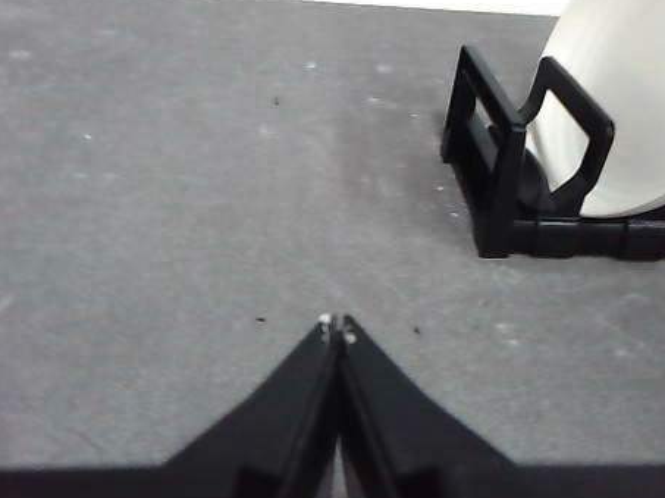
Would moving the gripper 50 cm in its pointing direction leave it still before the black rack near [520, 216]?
Nope
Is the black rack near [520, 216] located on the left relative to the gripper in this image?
Nope
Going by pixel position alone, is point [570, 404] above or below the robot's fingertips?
Below
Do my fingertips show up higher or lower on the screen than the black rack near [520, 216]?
Lower
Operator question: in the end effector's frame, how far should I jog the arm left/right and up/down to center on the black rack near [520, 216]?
10.1 cm right, then 6.3 cm down
